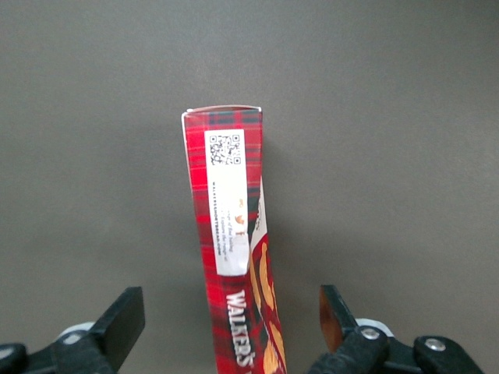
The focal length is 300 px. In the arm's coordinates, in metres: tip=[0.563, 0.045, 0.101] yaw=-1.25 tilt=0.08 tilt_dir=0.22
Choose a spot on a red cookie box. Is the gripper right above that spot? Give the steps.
Red cookie box: pixel (233, 234)
Going straight down, the gripper lands at: (229, 287)
Offset right in the image ≈ 0.003 m
Offset up in the image ≈ 0.032 m
Image right, in the arm's axes = (cos(yaw), sin(yaw)) = (cos(-1.25), sin(-1.25)) = (0.315, -0.949)
Image up, in the arm's axes = (-sin(yaw), cos(yaw)) = (0.949, 0.315)
Move = offset right · image right + offset up · image up = 0.003 · (0.315, -0.949) + 0.032 · (0.949, 0.315) = (0.031, 0.007) m
New position = tip + move = (0.563, 0.045) + (0.031, 0.007) = (0.594, 0.052) m
Length of the move = √(0.031² + 0.007²) = 0.032 m
Lined up (within 0.02 m)? 0.032 ≥ 0.02, so no
